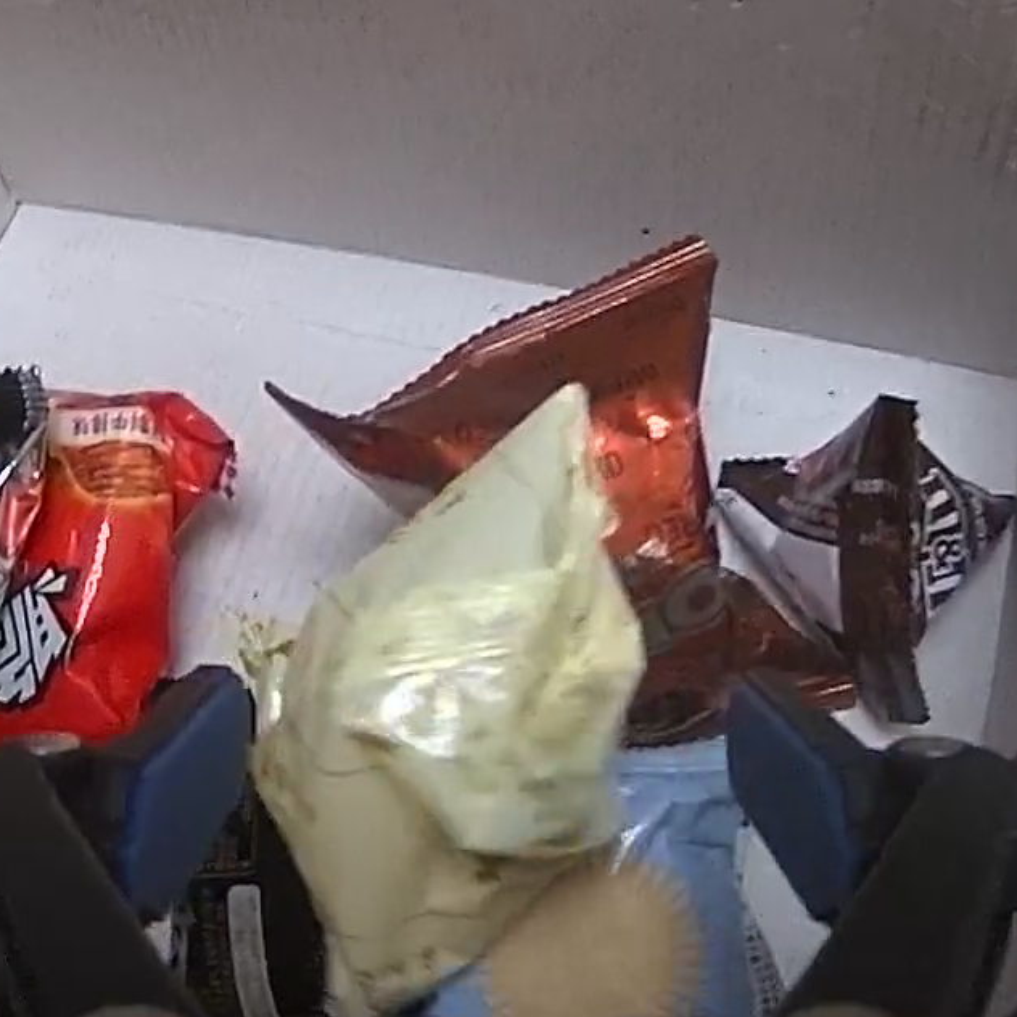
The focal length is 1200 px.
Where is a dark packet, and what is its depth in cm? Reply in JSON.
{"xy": [861, 527], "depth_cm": 20.9}
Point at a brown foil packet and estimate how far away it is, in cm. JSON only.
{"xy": [620, 338], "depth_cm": 21.1}
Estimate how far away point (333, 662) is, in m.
0.138
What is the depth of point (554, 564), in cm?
13.5
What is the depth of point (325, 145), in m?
0.267
